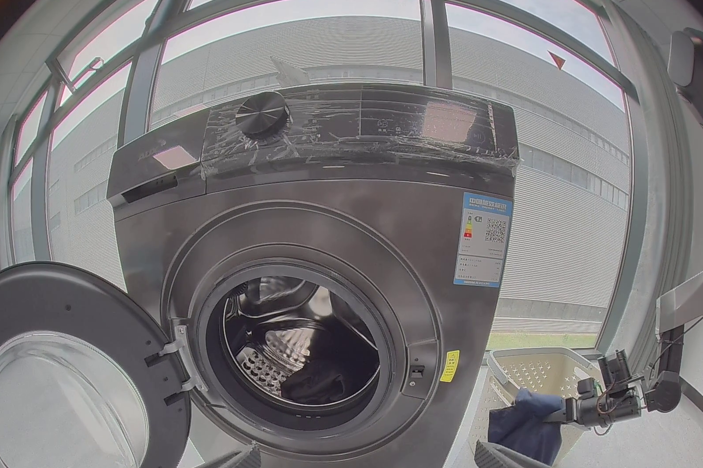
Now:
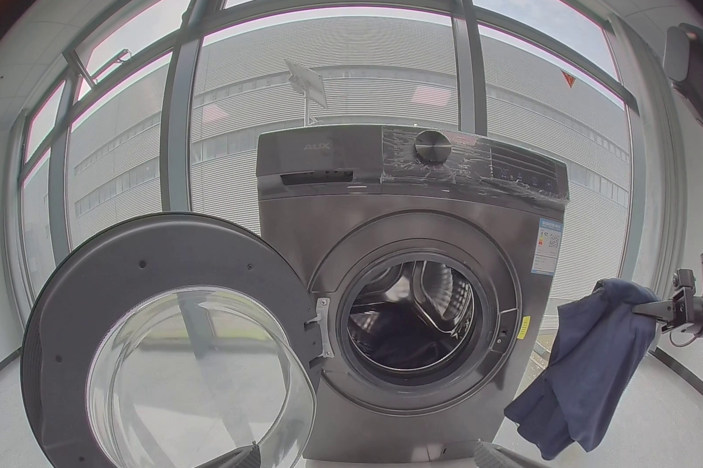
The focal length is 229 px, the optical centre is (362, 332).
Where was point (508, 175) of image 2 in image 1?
[391, 127]
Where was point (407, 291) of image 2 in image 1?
[330, 304]
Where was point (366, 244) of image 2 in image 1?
[206, 260]
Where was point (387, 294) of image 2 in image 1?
[311, 307]
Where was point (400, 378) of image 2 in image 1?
[299, 415]
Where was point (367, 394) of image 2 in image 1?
[255, 433]
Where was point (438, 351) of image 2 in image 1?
[346, 386]
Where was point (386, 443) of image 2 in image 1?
out of view
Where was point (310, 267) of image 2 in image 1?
[160, 291]
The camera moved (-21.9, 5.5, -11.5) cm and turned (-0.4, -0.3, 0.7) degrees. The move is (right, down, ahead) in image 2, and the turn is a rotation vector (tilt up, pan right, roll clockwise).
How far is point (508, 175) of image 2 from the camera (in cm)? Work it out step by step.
Match in image 1: (391, 127)
Lens distortion: too large to triangulate
Estimated depth ≈ 30.3 cm
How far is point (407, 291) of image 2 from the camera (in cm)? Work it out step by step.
Match in image 1: (330, 304)
Lens distortion: small
Corrected for the turn = (330, 304) rotated by (0.4, 0.3, -0.7) degrees = (331, 303)
Disparity in x = 331 - 407 = -76 px
Pixels from centre = 331 - 362 = -31 px
Depth = (focal length × move right - pixels from centre × move ahead) / disparity = (229 × (-21.9) - (-31) × (-11.5)) / (-76) = (-5015.1 - 356.5) / (-76) = -5371.6 / (-76) = 70.7 cm
